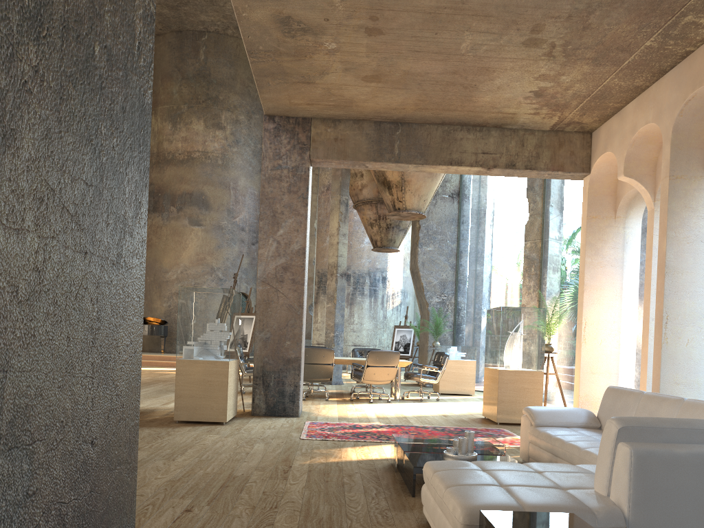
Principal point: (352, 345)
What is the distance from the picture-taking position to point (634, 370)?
28.0 meters

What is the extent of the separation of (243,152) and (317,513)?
65.8 feet

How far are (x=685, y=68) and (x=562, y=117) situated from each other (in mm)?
1717

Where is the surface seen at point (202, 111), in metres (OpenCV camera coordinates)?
(-5.19, -8.15, 20.99)

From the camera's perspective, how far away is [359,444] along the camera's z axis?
5913 mm

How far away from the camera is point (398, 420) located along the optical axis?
7.90m

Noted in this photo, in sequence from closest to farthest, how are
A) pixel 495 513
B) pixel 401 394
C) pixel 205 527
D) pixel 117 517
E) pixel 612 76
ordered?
1. pixel 117 517
2. pixel 495 513
3. pixel 205 527
4. pixel 612 76
5. pixel 401 394

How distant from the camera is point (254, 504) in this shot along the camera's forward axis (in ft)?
11.9

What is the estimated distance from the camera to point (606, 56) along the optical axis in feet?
19.1

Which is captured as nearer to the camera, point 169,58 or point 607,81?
point 607,81

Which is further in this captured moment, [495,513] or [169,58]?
[169,58]

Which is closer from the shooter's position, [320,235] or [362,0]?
[362,0]

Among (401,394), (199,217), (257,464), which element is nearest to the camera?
(257,464)

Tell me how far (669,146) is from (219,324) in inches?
908

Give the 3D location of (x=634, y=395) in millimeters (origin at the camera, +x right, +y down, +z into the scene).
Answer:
(2174, 384, 4643)

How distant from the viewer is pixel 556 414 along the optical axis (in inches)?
198

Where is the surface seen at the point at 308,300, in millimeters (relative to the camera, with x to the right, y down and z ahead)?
(-1062, -1093, 14702)

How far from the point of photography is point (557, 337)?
86.1 feet

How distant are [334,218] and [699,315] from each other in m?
9.17

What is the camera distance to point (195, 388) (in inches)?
268

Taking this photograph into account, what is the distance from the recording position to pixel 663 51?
18.7 feet

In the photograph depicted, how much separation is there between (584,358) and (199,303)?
40.0 meters

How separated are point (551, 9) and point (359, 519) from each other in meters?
4.45
